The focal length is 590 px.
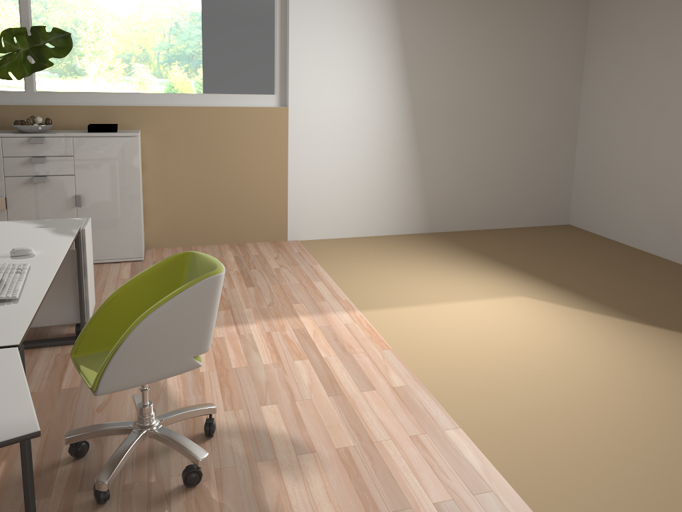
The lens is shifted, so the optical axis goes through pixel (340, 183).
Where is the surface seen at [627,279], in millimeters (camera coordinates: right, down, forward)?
(2372, 791, 4860)

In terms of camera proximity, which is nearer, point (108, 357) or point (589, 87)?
point (108, 357)

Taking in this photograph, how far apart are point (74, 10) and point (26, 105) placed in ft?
2.93

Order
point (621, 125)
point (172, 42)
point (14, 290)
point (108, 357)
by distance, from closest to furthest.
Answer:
point (108, 357), point (14, 290), point (172, 42), point (621, 125)

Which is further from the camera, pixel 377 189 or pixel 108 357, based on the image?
pixel 377 189

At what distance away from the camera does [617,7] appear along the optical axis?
594cm

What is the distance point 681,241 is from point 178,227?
458 cm

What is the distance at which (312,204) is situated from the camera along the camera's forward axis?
5783mm

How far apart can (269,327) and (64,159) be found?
230 cm

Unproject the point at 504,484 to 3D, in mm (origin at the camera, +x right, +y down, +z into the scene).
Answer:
(647, 1189, 2318)

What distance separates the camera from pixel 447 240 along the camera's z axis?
19.5ft

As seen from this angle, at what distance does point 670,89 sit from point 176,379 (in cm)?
487

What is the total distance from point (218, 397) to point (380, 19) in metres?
3.94

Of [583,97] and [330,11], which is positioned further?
[583,97]

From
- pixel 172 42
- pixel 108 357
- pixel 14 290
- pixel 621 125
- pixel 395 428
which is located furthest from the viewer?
pixel 621 125

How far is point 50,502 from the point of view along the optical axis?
217 centimetres

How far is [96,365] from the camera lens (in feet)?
7.46

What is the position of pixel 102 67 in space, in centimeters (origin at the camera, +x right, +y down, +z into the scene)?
(-208, -101, 511)

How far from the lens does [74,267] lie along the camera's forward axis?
3.43 meters

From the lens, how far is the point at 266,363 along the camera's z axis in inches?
128

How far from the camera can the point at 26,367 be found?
3156 millimetres

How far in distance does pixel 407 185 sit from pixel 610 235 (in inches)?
86.4

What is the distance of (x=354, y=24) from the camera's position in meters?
5.59
